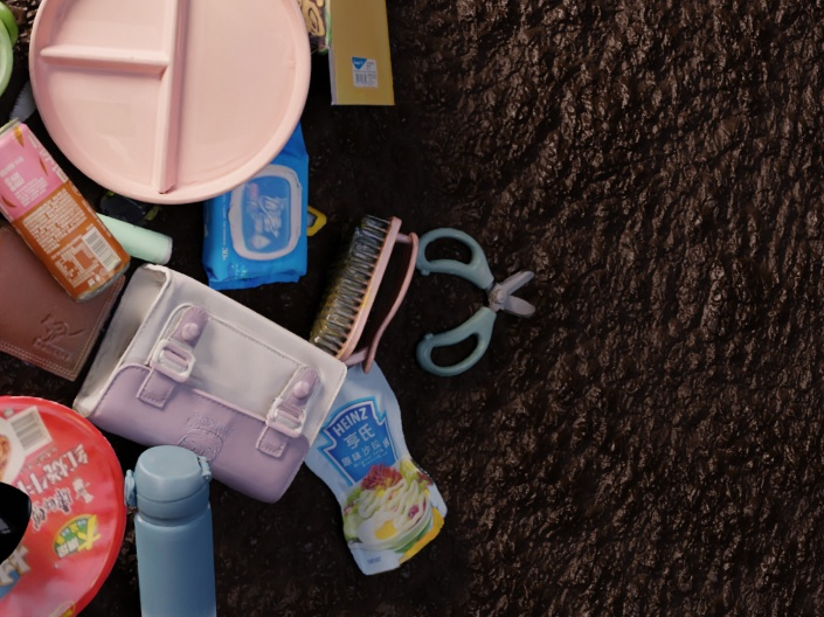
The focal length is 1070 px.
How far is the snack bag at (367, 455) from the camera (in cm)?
102.1
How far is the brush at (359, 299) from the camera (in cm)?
100.5
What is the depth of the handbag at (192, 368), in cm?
92.1
